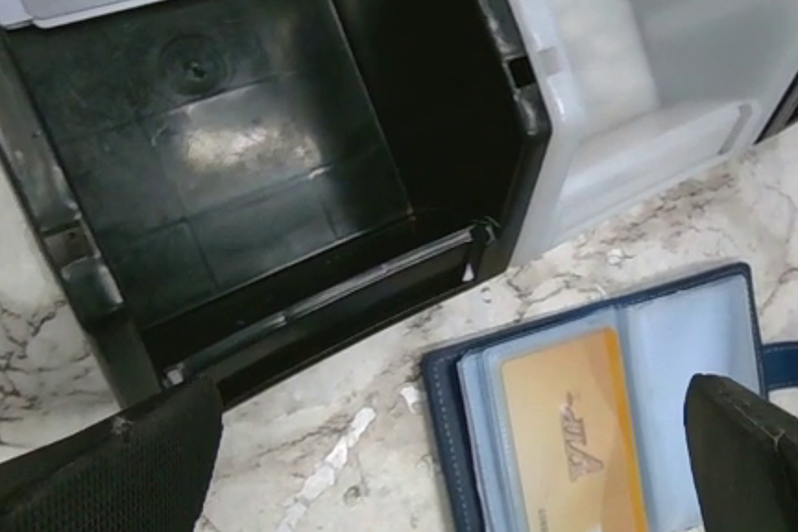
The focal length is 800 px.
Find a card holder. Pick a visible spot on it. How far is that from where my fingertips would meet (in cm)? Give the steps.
Where the fingertips would meet: pixel (452, 392), depth ≈ 14.9 cm
Card holder: pixel (682, 329), depth ≈ 32.3 cm
Ahead = object depth − fingertip depth = 32.3 − 14.9 = 17.4 cm
Right of the fingertips ≈ 8.4 cm
Down from the fingertips ≈ -0.4 cm
Straight-line distance = √(ahead² + right² + down²) = √(17.4² + 8.4² + (-0.4)²) = 19.3 cm
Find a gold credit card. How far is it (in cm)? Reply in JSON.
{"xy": [568, 403], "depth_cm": 29.4}
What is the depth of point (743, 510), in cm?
11.7
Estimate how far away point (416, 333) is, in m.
0.275
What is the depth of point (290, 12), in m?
0.248
